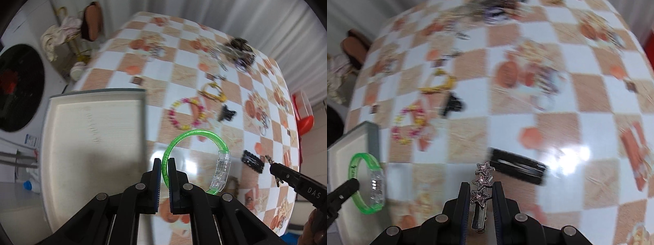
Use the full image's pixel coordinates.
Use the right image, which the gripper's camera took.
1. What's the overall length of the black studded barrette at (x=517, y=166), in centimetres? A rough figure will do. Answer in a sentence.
The true length of the black studded barrette at (x=517, y=166), not its pixel size, is 7cm.
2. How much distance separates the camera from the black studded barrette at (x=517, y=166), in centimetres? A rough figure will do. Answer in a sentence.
In camera coordinates, the black studded barrette at (x=517, y=166) has a depth of 20cm.
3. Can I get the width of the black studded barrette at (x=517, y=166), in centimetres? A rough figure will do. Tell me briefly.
The width of the black studded barrette at (x=517, y=166) is 3cm.
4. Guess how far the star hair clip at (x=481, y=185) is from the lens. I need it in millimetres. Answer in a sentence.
The star hair clip at (x=481, y=185) lies at roughly 132mm from the camera.
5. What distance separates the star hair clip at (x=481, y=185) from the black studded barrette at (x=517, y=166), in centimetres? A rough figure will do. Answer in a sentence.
distance from the star hair clip at (x=481, y=185) to the black studded barrette at (x=517, y=166) is roughly 8cm
